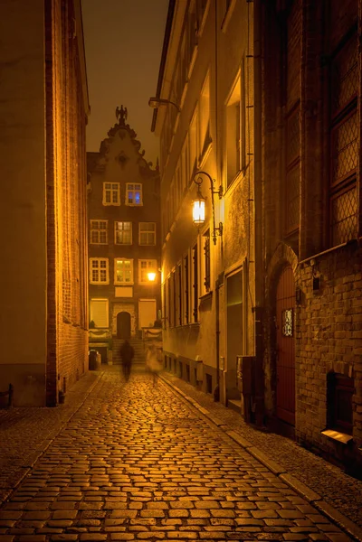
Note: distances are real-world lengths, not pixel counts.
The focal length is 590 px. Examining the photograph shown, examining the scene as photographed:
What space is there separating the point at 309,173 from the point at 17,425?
6451 millimetres

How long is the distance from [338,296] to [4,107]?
9.57 meters

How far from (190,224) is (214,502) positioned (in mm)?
14632

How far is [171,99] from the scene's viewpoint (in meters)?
26.3

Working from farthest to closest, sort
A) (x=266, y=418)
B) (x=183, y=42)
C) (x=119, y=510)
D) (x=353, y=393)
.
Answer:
(x=183, y=42)
(x=266, y=418)
(x=353, y=393)
(x=119, y=510)

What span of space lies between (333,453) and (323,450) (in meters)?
0.34

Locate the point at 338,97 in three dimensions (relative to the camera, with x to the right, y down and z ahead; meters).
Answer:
(2.08, -2.30, 7.77)

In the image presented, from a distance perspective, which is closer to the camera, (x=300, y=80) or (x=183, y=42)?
(x=300, y=80)

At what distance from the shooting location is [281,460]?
716 cm

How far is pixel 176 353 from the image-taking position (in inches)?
917

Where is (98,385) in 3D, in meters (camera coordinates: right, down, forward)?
(-2.70, 3.74, 19.17)

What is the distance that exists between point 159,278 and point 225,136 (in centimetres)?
3119

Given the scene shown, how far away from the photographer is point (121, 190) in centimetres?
4338

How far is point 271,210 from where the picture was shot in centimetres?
1002

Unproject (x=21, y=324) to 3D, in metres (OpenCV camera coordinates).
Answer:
(-3.51, 1.18, 12.93)

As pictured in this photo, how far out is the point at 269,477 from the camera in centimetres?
639

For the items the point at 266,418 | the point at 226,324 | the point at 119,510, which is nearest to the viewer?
the point at 119,510

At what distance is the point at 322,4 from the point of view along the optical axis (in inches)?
313

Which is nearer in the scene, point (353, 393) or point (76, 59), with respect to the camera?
point (353, 393)

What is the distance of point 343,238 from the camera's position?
24.6 feet

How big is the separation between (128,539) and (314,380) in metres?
3.88

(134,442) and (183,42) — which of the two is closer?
(134,442)

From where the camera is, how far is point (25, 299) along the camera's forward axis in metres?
13.0
